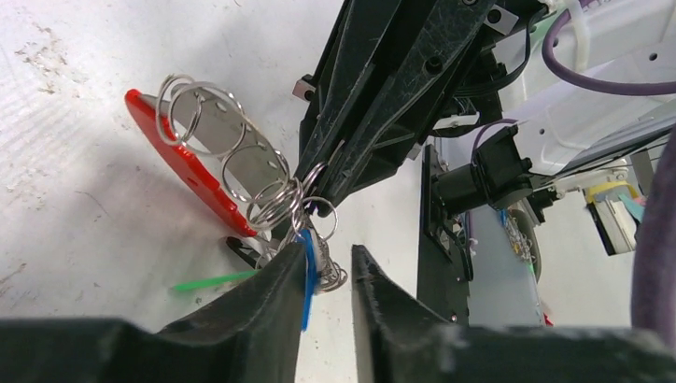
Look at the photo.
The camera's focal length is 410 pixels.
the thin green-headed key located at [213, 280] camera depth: 22.2 cm
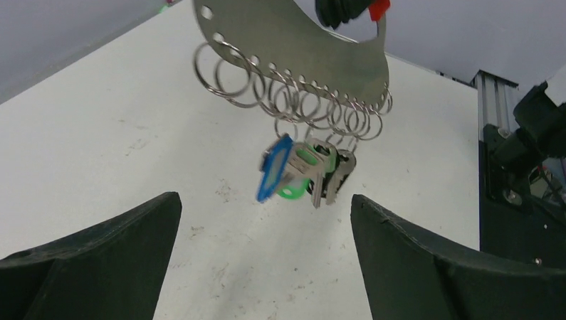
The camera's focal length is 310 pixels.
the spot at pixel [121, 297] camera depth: 9.2 cm
